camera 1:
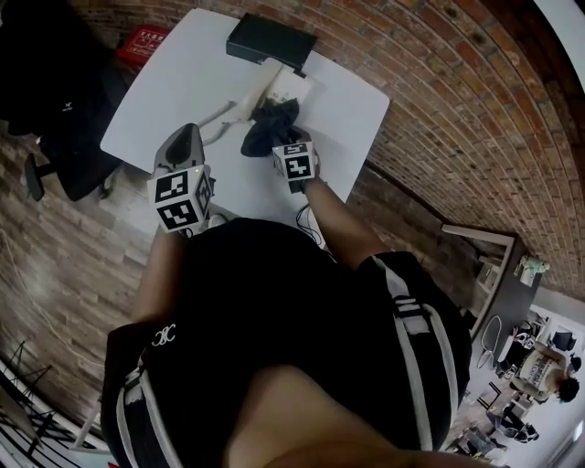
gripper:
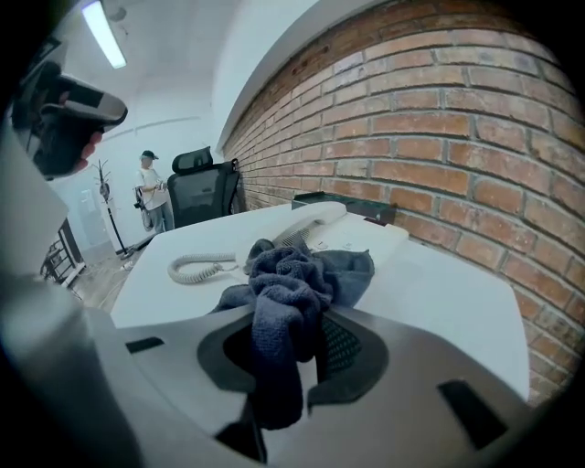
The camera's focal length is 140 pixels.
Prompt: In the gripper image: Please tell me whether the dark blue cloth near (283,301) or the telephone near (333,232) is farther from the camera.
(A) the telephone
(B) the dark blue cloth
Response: A

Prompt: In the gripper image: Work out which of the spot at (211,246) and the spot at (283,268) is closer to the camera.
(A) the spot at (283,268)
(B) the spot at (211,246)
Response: A

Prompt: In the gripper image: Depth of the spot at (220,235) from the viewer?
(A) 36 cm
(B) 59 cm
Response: A

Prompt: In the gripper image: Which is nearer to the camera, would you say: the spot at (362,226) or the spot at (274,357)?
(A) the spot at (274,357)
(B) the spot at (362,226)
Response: A

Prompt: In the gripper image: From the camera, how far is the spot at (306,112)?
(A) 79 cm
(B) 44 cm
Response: B

